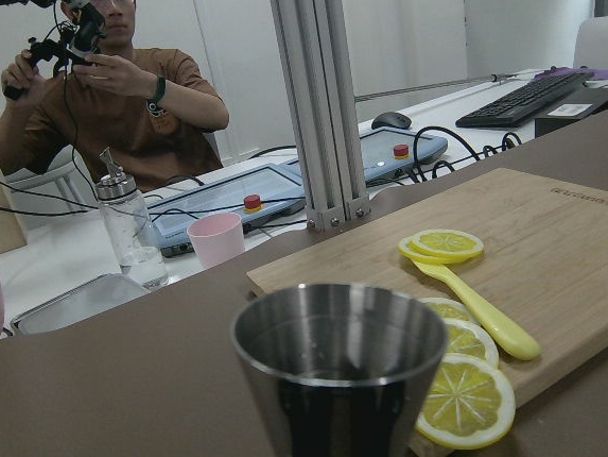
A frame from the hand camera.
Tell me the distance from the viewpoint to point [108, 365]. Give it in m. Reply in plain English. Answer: The distance from the camera to point [108, 365] is 0.386m.
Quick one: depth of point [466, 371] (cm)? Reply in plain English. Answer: The camera is separated from point [466, 371] by 28.0cm.
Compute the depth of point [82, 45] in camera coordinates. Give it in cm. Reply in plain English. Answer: Relative to the camera, point [82, 45] sits at a depth of 99.2cm.
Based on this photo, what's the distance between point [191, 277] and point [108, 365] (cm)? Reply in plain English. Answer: distance from point [191, 277] to point [108, 365] is roughly 12.6cm
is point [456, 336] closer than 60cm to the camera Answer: yes
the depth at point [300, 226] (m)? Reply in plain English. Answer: The z-distance from the camera to point [300, 226] is 0.807m.
